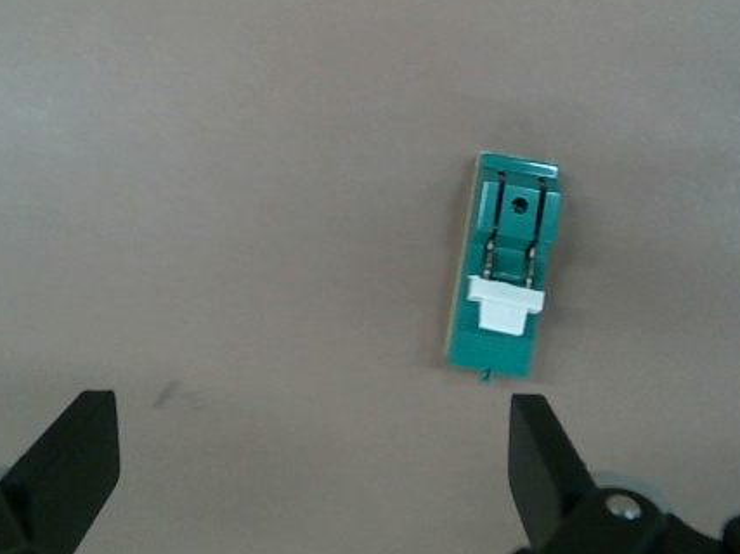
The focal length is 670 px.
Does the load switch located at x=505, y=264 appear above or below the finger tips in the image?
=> In the image, the load switch located at x=505, y=264 is above the finger tips.
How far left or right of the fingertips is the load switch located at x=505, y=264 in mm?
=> It's 90 millimetres to the right.
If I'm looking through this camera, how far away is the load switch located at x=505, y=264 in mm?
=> 358 millimetres from the camera.
